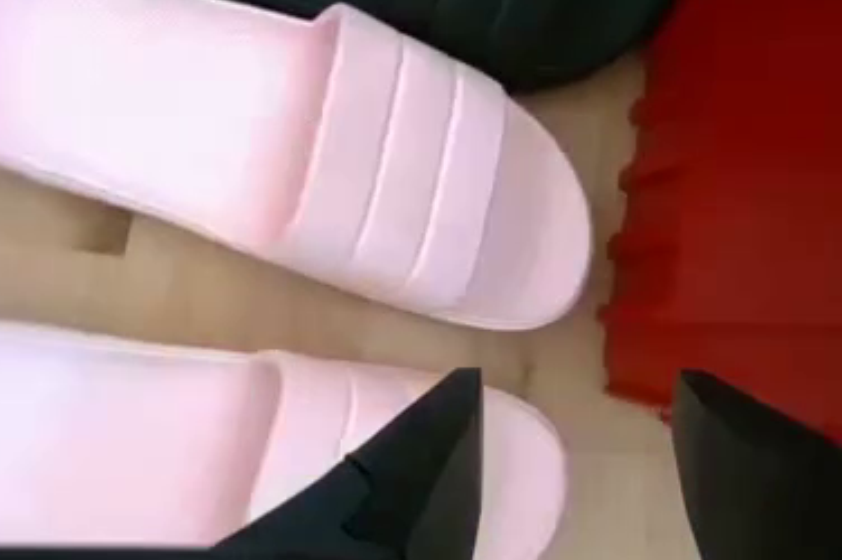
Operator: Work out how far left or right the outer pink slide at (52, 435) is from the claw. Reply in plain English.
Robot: Measured sideways from the fingers, the position of the outer pink slide at (52, 435) is 174mm to the left.
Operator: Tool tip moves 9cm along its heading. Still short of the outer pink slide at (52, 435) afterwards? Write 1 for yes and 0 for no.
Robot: 1
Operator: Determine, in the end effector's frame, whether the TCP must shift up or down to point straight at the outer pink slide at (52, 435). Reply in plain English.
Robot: To aim directly at the outer pink slide at (52, 435), the end effector must shift, in its own frame, down.
